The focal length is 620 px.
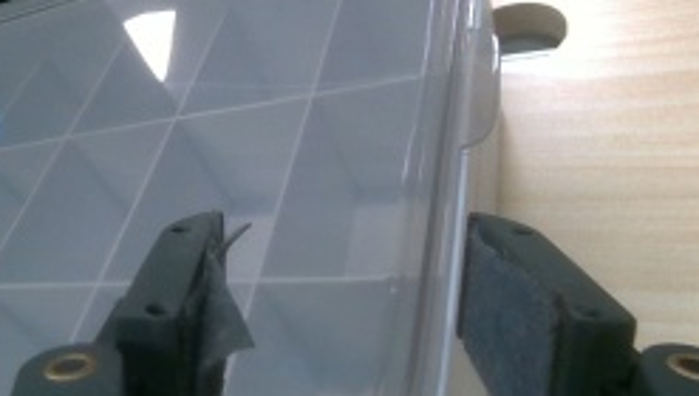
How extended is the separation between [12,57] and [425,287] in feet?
0.933

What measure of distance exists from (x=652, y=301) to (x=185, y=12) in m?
0.217

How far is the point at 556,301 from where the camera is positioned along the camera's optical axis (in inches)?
3.07

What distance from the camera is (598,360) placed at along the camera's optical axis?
7.5 cm

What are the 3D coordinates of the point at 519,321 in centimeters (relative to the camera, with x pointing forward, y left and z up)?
(8.6, -2.3, -1.7)

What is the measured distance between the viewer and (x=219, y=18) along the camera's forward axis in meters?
0.263

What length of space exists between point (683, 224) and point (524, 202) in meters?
0.051

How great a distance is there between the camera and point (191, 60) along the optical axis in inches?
10.12

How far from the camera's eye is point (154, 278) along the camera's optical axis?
8.1 centimetres

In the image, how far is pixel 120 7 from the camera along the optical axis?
29.3 centimetres

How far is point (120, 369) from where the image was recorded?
0.218ft

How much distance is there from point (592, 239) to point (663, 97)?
0.069 m

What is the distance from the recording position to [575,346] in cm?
7.5

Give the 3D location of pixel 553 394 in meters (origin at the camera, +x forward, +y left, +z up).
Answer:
(0.077, -0.025, -0.024)

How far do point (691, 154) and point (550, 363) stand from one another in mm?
183

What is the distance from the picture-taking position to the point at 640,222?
8.65 inches

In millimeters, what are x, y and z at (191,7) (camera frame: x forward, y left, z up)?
(273, 72, 86)

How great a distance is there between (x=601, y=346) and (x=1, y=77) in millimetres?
316
